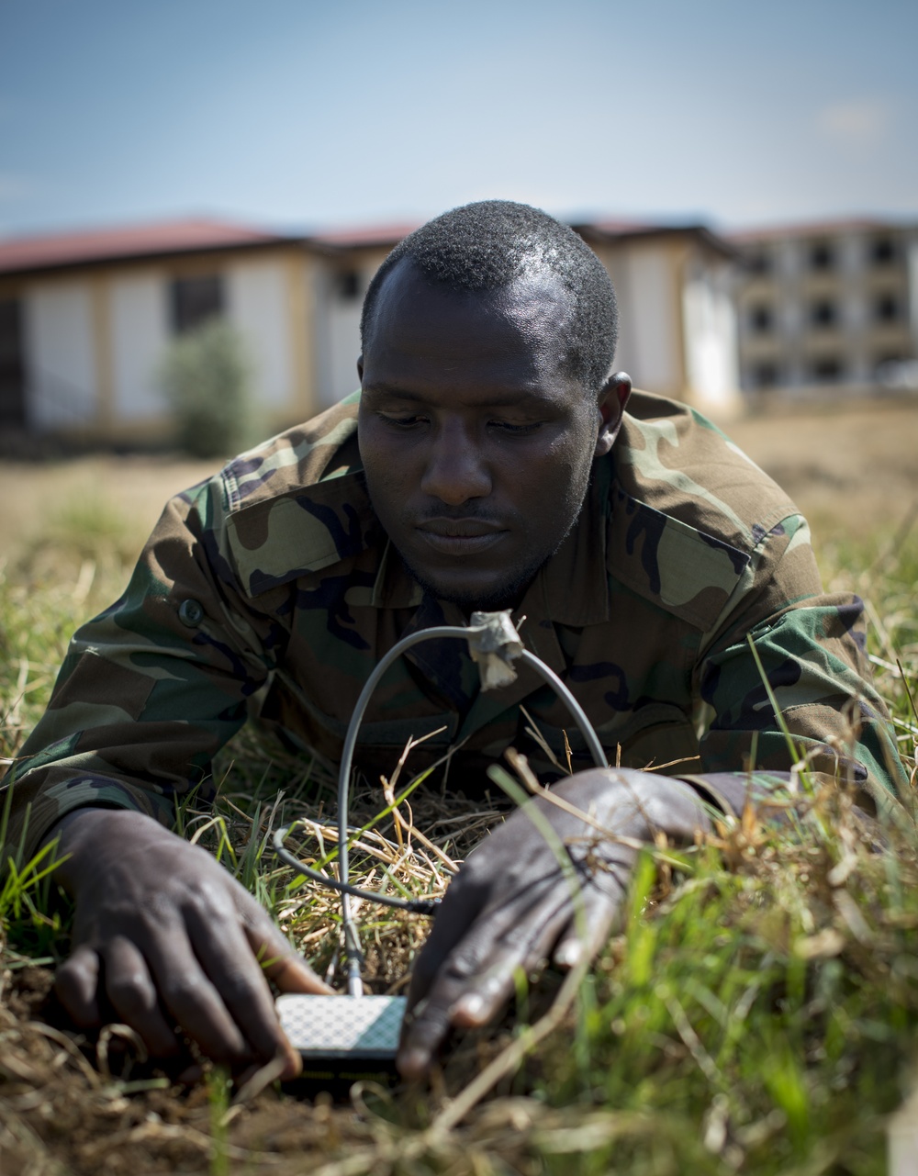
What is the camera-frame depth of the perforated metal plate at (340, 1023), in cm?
153.8
